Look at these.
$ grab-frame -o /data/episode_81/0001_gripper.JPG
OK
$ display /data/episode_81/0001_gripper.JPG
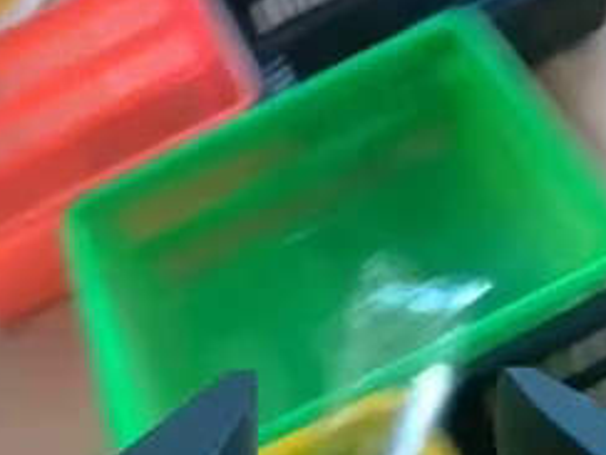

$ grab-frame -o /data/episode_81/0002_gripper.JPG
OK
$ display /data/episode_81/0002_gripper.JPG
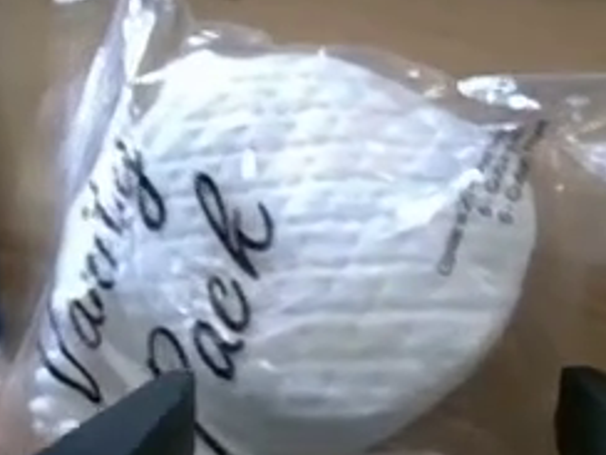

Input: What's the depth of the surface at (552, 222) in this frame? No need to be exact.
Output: Roughly 118 millimetres
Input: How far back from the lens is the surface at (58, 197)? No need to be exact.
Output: Roughly 153 millimetres
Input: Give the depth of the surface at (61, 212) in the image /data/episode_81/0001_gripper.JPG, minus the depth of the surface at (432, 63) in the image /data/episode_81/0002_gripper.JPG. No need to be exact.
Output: 149 millimetres
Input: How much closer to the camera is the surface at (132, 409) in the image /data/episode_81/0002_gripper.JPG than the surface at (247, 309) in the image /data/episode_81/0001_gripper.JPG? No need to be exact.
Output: 206 millimetres
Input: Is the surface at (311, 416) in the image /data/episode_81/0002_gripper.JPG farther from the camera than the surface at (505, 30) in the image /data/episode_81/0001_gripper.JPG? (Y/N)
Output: N
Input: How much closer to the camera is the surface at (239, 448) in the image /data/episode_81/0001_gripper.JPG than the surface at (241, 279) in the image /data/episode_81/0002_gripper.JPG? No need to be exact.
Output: 23 millimetres
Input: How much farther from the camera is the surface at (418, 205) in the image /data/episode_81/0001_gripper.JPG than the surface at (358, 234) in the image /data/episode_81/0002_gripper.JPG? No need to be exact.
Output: 198 millimetres
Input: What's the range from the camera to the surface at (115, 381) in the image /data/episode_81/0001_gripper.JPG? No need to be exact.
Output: Roughly 231 millimetres
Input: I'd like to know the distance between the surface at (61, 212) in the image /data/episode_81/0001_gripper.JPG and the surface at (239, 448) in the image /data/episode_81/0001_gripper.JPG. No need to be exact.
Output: Roughly 211 millimetres
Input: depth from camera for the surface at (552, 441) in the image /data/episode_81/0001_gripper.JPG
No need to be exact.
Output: Roughly 84 millimetres
